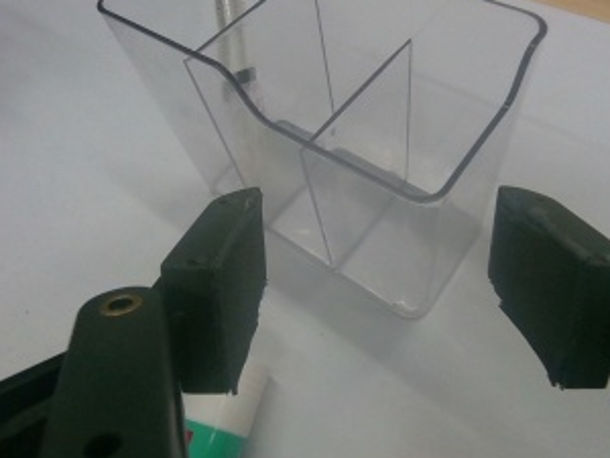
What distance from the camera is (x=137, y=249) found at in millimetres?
221

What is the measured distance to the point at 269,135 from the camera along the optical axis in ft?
0.431

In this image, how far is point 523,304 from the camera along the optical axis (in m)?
0.086

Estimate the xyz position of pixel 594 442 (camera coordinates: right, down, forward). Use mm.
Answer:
(101, 75, 146)

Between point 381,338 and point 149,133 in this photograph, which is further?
point 149,133

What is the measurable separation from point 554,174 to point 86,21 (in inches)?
13.08

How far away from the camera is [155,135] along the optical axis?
0.260 metres

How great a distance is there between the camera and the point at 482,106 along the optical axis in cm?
15.2

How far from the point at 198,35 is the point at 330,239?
0.098 m

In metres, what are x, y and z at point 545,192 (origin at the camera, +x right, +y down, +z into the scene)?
(0.114, -0.017, 0.199)

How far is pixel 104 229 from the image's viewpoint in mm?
230

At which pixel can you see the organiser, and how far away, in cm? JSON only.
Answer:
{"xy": [446, 80], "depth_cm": 15.2}

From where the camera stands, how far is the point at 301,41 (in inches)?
6.79

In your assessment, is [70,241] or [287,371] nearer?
[287,371]

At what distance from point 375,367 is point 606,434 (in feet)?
0.278

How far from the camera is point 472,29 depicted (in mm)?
127

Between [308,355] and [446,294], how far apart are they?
6.3 cm

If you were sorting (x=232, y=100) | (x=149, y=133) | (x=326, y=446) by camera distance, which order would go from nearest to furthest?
(x=232, y=100) → (x=326, y=446) → (x=149, y=133)
